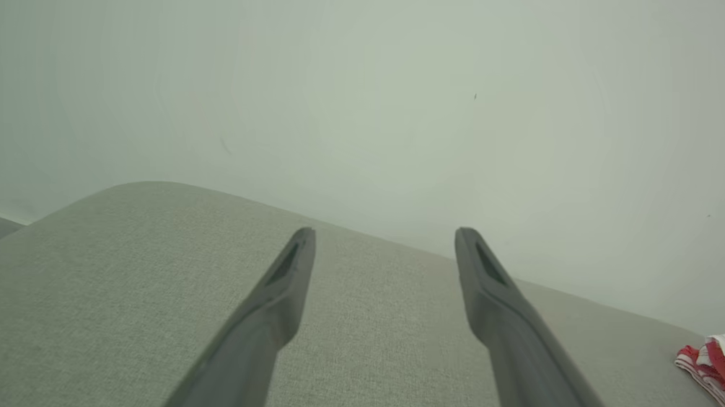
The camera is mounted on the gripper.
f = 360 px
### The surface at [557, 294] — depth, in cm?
52.7

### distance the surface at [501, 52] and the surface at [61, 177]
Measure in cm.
82.0

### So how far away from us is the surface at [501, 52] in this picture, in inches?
21.7

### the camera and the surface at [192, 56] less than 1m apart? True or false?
True.

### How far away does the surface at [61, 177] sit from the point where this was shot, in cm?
66.3

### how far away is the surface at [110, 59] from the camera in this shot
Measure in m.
0.582

